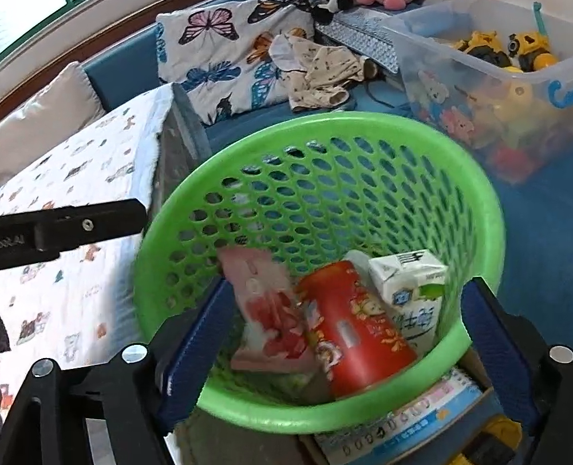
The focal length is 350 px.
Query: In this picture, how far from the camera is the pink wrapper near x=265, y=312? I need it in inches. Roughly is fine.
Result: 12 in
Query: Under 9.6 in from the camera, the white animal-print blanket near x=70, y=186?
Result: no
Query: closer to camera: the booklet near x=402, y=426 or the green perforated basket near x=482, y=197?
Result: the green perforated basket
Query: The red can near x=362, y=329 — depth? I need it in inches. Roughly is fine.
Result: 10 in
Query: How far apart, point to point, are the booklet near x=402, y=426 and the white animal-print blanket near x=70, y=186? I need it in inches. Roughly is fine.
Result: 21 in
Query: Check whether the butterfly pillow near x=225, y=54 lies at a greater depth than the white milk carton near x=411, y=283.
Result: yes
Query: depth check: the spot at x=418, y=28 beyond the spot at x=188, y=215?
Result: yes
